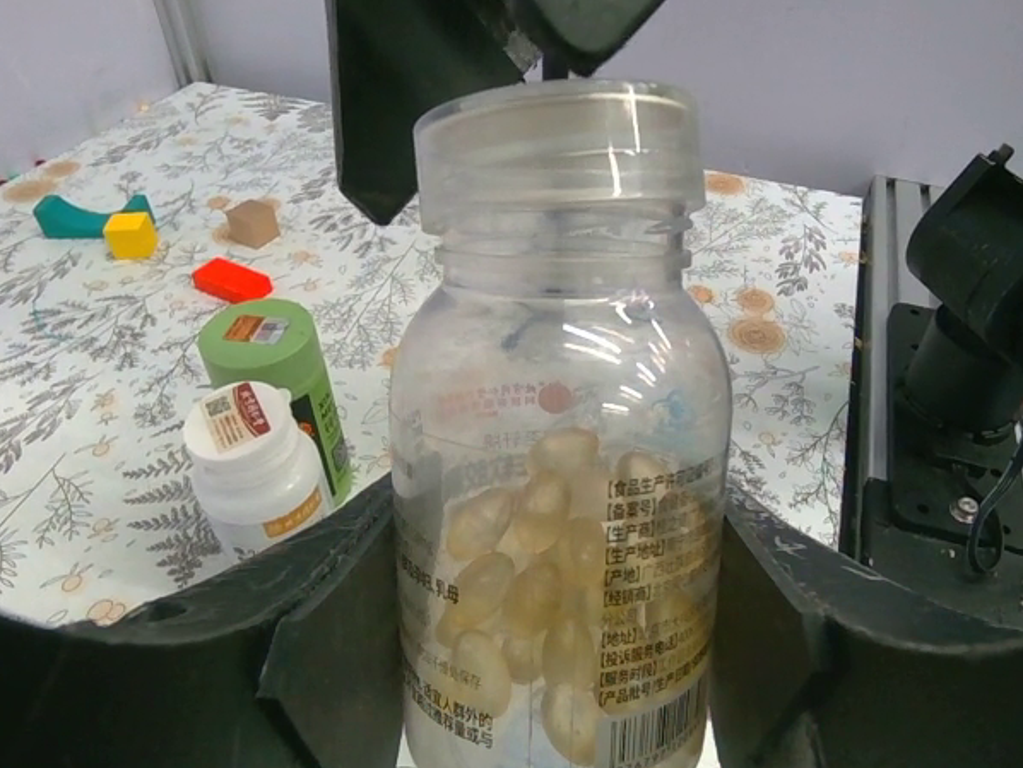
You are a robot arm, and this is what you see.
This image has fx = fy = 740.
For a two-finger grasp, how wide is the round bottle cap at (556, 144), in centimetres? I'd estimate 1.4 cm.
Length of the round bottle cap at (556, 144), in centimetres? Maybe 3.6 cm.
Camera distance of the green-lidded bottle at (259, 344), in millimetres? Close to 317 mm.
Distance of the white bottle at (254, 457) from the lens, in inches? About 10.7 in from the camera.
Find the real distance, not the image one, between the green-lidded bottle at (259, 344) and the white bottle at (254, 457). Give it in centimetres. It's about 6.5 cm.
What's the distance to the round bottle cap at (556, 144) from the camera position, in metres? Looks like 0.085 m.
